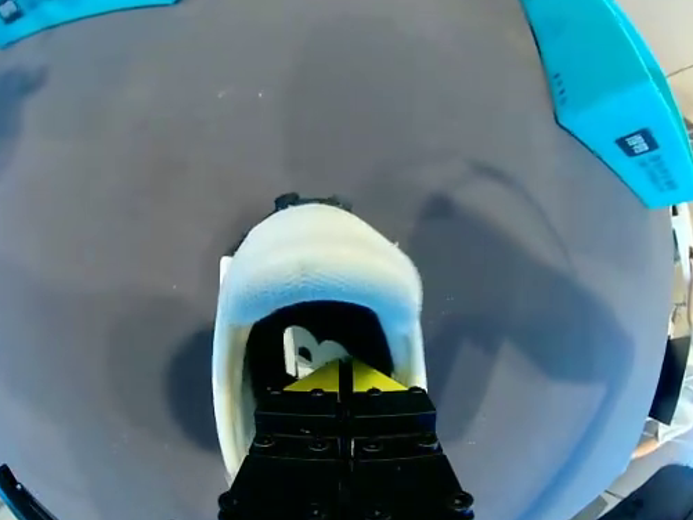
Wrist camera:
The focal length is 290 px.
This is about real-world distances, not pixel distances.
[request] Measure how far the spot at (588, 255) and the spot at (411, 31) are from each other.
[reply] That's roughly 11.7 inches.
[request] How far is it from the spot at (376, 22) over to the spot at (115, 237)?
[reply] Around 10.3 inches.
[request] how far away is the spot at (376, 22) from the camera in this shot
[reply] The camera is 7.5 inches from the spot at (376, 22).
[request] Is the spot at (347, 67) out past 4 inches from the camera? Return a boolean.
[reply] True
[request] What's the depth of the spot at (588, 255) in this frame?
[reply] Around 9.5 inches.
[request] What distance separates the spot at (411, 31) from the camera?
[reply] Its depth is about 7.8 inches.
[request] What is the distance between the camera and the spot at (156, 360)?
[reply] Close to 5.7 inches.
